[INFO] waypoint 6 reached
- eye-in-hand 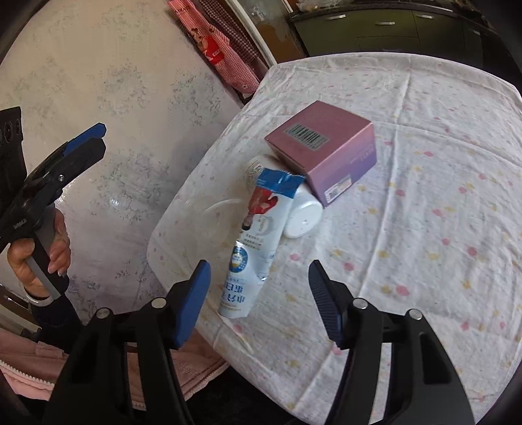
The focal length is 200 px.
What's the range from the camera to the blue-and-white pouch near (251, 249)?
0.149 m

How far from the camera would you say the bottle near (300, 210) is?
0.149 m

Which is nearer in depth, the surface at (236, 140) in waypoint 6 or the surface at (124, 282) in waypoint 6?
the surface at (236, 140) in waypoint 6

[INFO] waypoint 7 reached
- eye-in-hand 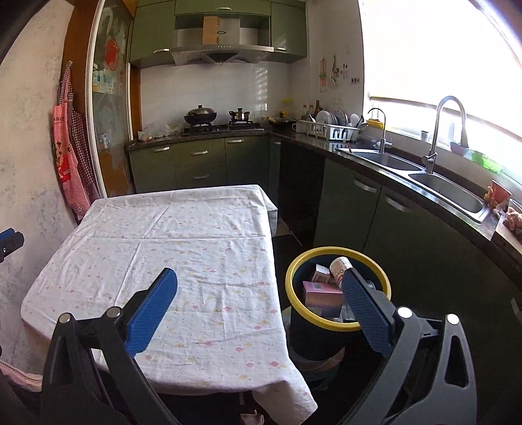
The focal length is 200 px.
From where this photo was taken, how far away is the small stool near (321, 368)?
0.461 m

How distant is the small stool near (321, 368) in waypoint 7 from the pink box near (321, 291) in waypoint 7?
0.347 m

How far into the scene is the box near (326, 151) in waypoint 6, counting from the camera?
0.145 m

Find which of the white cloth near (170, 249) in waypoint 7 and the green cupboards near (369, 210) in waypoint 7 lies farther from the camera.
the green cupboards

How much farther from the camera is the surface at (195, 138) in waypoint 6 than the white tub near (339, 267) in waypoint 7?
0.480 m

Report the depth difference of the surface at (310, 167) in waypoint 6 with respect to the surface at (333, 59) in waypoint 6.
-0.159 m

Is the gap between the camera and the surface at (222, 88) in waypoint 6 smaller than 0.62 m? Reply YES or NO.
NO

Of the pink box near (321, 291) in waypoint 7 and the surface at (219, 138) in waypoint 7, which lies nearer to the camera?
the pink box near (321, 291) in waypoint 7

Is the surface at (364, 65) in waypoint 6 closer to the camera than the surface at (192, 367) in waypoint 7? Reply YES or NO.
NO

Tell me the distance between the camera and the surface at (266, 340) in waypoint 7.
0.232 m

